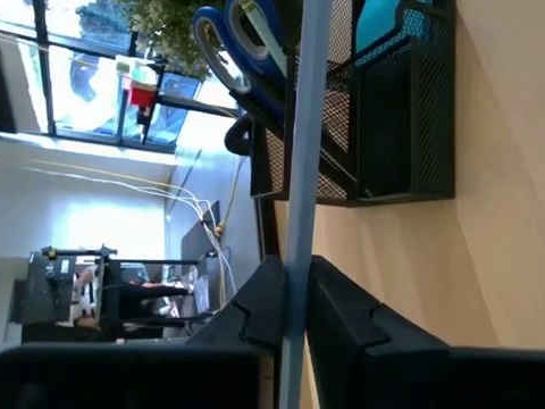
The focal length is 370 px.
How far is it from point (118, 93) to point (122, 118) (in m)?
0.404

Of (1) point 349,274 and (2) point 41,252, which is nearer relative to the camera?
(1) point 349,274

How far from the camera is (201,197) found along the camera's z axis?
3757 millimetres

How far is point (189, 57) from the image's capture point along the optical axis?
1.342ft

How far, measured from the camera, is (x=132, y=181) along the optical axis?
4.739 meters

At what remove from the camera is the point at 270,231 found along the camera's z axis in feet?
1.502

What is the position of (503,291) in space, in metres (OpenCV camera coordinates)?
(0.129, 0.049, 0.207)

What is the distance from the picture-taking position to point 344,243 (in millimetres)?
340

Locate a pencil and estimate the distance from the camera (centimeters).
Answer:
(304, 136), 9.7 centimeters

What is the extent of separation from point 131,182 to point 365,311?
16.486 feet

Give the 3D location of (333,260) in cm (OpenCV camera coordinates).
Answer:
(5.8, 5.4, 35.3)

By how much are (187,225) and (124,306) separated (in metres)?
1.285

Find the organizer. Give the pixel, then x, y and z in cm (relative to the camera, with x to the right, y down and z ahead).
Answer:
(399, 108), at (9.7, -7.4, 28.6)

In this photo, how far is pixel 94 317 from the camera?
272.0cm

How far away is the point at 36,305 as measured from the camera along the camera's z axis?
8.602 feet

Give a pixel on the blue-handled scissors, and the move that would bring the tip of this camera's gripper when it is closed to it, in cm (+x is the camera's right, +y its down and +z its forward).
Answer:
[232,49], offset (-3.6, -13.4, 15.9)

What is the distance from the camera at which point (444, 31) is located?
0.816 feet

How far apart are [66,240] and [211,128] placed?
215.7cm

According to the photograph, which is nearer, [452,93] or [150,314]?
[452,93]

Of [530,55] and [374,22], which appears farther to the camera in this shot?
[374,22]
